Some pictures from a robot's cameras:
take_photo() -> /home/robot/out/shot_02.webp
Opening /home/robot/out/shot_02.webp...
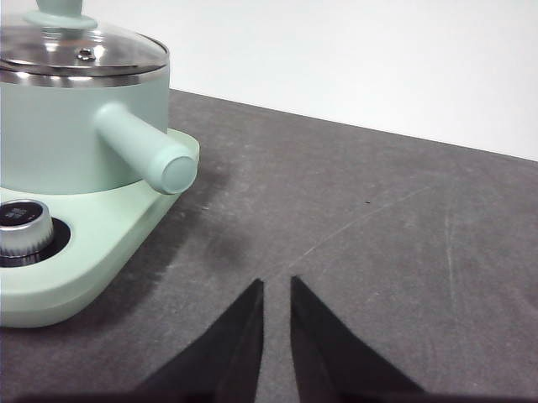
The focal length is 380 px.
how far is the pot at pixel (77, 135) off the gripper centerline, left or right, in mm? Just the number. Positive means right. -136
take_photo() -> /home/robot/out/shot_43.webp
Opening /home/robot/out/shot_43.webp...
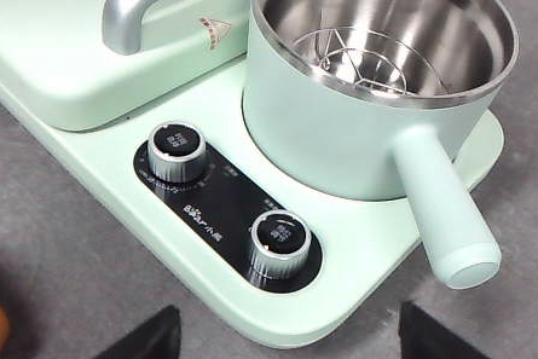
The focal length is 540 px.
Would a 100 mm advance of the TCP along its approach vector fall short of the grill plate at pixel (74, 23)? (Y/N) Y
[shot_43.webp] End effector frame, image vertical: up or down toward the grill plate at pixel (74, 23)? up
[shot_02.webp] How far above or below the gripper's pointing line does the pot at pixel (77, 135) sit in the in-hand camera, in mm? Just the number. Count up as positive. 19
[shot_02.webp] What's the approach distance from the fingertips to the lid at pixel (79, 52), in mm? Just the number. 167
